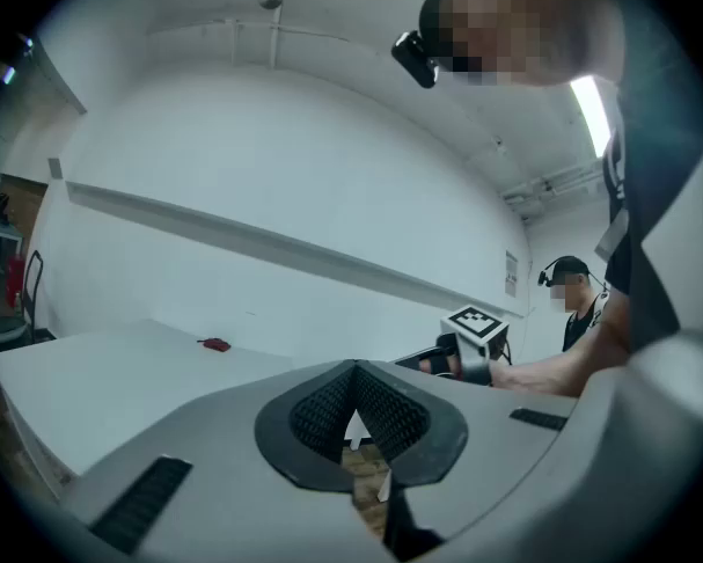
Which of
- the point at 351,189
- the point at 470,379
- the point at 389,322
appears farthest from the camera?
the point at 389,322

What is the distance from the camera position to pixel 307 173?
86.1 cm

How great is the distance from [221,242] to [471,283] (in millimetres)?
1771

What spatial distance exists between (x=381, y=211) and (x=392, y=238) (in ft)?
0.569

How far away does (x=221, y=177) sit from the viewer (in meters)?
0.717

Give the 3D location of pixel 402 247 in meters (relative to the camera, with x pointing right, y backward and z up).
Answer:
(0.316, -1.049, 0.212)

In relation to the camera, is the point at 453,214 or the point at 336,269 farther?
the point at 453,214

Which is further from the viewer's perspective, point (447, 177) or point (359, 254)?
point (447, 177)

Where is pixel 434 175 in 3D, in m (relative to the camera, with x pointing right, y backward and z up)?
(0.639, -1.138, 0.807)

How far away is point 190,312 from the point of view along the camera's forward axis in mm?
782

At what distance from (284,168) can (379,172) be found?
1.895ft

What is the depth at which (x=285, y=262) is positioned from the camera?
93.5 centimetres

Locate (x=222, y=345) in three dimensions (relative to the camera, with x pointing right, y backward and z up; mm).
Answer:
(-693, -791, -353)

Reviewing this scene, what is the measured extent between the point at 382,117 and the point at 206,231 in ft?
4.682

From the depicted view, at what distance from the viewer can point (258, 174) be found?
2.567 feet

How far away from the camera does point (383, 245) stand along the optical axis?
1011 millimetres

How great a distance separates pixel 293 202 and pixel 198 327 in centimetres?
89.6

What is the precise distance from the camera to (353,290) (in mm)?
1047

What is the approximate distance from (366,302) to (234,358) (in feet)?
2.617

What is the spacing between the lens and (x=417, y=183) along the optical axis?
1.084 metres

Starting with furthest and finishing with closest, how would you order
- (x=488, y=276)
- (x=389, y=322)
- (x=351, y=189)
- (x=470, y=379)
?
(x=488, y=276) → (x=389, y=322) → (x=351, y=189) → (x=470, y=379)

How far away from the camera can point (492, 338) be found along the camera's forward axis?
159mm

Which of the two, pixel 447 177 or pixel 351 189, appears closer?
pixel 351 189
